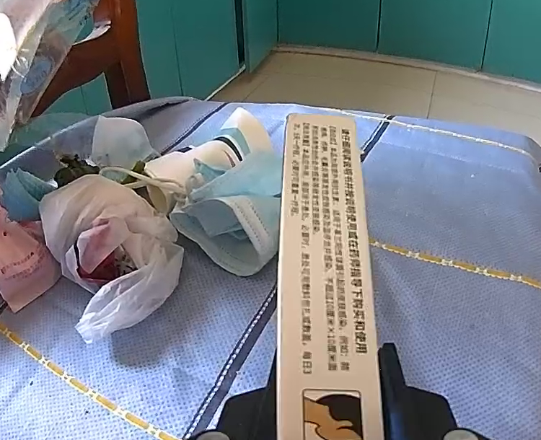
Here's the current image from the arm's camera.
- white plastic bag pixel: column 115, row 248
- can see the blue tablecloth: True
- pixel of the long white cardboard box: column 327, row 298
